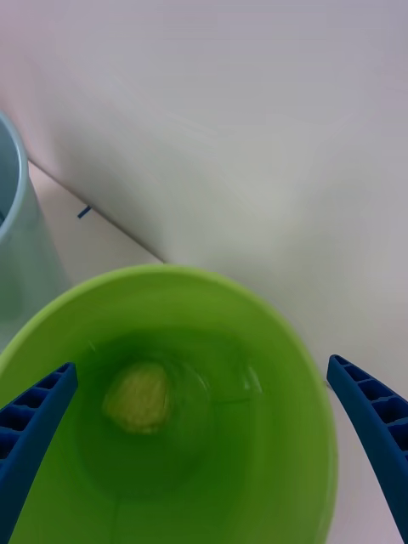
In this image, the depth of the trash at pixel (138, 396) is roughly 299 mm.
The estimated distance from the surface at (51, 343) to the green bin at pixel (246, 475) is 156 mm.
The nearer to the camera, of the surface at (51, 343) and the surface at (272, 211), is the surface at (51, 343).
The range offset of the surface at (106, 229) beyond the surface at (55, 24) is 191 mm.
Of the surface at (261, 34) and the surface at (187, 307), the lower depth value goes to the surface at (261, 34).
Seen from the camera, the green bin at pixel (246, 475) lies at a depth of 226 mm.
Along the camera's viewing axis, the surface at (251, 453) is 232 mm out.
The trash at pixel (138, 396) and the surface at (251, 453) sit about 113 mm from each other.
